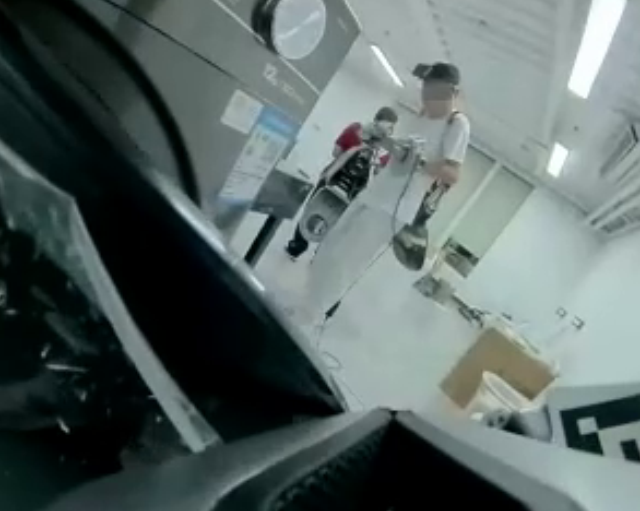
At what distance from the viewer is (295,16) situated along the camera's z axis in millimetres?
251

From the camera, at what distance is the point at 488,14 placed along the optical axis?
2337 mm

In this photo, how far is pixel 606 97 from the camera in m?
2.04

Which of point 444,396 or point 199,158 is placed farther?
point 444,396

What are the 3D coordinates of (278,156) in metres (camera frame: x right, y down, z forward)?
(-0.050, -0.116, 0.381)

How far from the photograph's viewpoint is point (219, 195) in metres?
0.34

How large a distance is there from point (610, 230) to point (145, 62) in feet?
18.12

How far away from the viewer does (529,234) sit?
4403 millimetres

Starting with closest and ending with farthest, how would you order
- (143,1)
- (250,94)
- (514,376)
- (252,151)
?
(143,1), (250,94), (252,151), (514,376)

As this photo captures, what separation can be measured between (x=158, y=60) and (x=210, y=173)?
0.12 meters

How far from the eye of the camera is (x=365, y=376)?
204.3cm

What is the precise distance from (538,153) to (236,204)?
5.00 metres

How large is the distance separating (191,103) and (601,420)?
1.159 ft

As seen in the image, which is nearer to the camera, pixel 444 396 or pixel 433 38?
pixel 444 396

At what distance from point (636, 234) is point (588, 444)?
4.50m

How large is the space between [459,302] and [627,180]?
3.01m

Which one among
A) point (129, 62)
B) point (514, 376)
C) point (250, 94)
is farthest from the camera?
point (514, 376)

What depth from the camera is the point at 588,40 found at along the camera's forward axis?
137.2 centimetres

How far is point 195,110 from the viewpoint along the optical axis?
0.27 meters

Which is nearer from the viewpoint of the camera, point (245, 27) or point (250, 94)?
point (245, 27)

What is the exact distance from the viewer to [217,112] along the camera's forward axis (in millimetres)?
281

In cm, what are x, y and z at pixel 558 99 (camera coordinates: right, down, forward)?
(221.0, -152.4, 243.8)

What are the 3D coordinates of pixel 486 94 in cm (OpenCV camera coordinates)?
(212.5, -215.8, 371.8)
